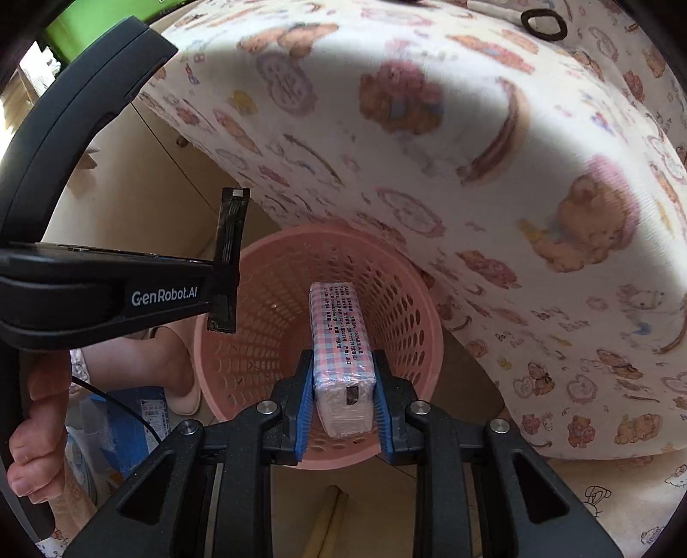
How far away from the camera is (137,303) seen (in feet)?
0.182

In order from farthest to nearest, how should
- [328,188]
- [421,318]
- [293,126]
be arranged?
[421,318] → [328,188] → [293,126]

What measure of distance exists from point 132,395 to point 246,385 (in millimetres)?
267

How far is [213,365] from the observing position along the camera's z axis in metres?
0.249

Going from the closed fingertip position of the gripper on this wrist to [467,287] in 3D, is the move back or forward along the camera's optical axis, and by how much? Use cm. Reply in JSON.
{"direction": "forward", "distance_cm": 4.3}

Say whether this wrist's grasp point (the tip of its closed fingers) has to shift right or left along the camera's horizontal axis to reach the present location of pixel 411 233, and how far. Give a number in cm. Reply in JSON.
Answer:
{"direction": "right", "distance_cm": 3.6}

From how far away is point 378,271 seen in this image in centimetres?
29.5

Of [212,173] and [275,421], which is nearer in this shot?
[275,421]

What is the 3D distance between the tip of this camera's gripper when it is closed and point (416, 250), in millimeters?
87

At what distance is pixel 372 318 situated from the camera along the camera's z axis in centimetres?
42.1

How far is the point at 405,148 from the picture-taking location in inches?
2.64

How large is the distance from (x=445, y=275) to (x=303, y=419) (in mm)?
153

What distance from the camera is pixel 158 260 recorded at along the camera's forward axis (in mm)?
61

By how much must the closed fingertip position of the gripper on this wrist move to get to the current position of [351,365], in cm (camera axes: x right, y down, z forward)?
(0.2, -0.6, -2.6)

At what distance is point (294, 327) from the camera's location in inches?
17.03

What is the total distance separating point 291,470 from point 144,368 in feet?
0.994

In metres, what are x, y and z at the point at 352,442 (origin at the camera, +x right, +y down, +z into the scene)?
(0.010, 0.154, 0.232)

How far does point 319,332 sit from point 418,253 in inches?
3.60

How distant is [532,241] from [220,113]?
15.4 centimetres

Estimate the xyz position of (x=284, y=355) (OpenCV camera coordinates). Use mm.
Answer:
(-99, 112, 427)

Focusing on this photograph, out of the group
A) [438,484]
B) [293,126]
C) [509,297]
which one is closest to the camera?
[438,484]

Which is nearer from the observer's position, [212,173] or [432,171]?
[432,171]

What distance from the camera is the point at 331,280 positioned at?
0.361 m

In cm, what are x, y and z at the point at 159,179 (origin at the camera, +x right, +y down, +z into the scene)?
(-28.5, -17.1, 31.1)

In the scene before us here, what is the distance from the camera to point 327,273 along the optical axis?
1.122 feet

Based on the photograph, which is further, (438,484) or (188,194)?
(188,194)

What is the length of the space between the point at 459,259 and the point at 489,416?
39.9 centimetres
